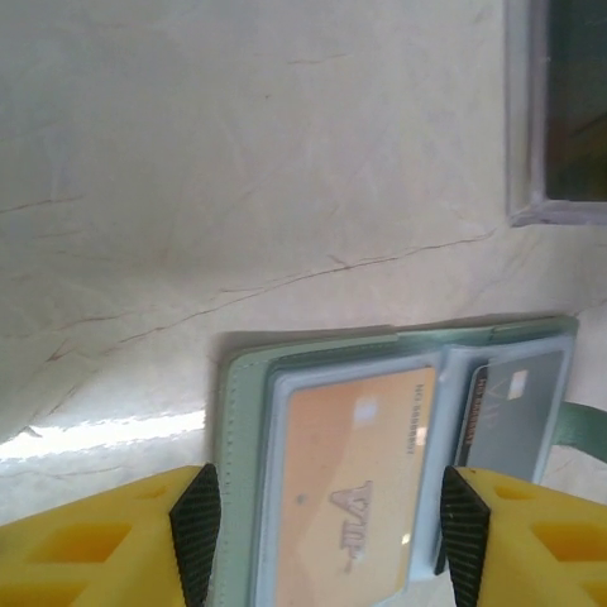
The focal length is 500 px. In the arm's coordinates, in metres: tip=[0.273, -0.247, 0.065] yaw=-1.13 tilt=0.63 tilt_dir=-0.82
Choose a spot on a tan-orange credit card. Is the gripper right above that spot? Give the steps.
Tan-orange credit card: pixel (354, 433)
Spot straight below the gripper: (229, 402)
Gap right in the image: about 0.035 m
Gap up in the image: about -0.017 m
Image right, in the arm's axes = (cos(yaw), sin(yaw)) = (cos(-1.13), sin(-1.13)) = (0.427, -0.904)
Image up, in the arm's axes = (-sin(yaw), cos(yaw)) = (0.904, 0.427)
Move = gap right * image right + gap up * image up = 0.035 * (0.427, -0.904) + (-0.017) * (0.904, 0.427) = (0.000, -0.039) m
Goal = tip + move = (0.273, -0.247) + (0.000, -0.039) = (0.273, -0.286) m
Distance to move = sqrt(0.000^2 + (-0.039)^2) = 0.039 m
Lined up (within 0.02 m)? 0.039 >= 0.02, so no
